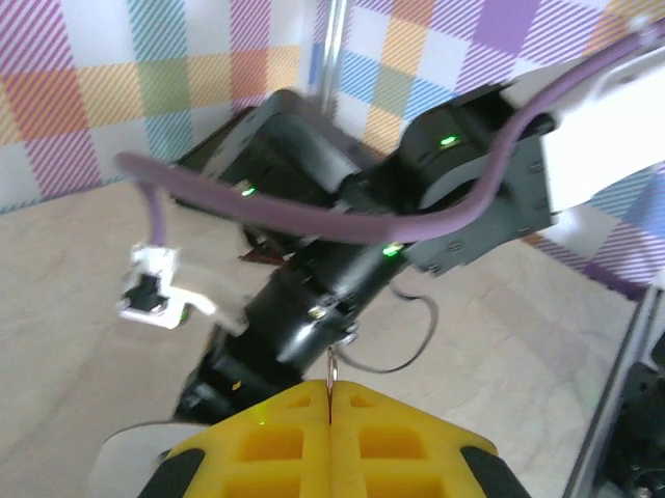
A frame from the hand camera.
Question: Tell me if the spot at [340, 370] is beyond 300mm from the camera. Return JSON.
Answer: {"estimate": true}

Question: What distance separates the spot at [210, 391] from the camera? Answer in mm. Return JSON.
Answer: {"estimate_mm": 203}

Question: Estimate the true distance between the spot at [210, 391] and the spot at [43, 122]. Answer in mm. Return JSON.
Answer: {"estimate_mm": 546}

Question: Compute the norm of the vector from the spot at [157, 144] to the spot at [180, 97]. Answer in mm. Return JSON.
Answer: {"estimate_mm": 91}

